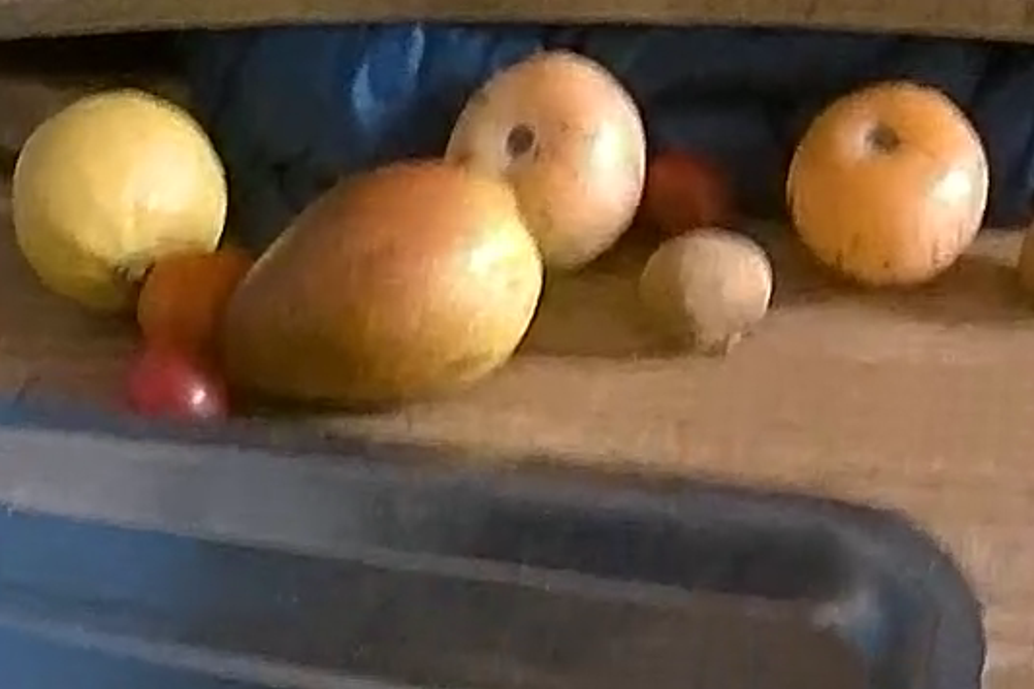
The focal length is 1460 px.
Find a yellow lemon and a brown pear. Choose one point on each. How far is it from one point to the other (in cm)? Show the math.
Yellow lemon: pixel (119, 195), depth ~ 34.4 cm
Brown pear: pixel (390, 288), depth ~ 30.1 cm
Difference in the image plane ~ 7.6 cm
Depth difference = 34.4 - 30.1 = 4.3 cm
Distance = sqrt(difference in the image plane**2 + depth difference**2) = sqrt(7.6**2 + 4.3**2) = 8.7 cm
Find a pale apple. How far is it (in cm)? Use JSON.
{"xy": [555, 156], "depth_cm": 33.0}
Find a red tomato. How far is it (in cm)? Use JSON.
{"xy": [177, 379], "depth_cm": 32.1}
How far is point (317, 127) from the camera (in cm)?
36.7
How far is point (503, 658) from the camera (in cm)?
27.0
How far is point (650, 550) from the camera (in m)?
0.274
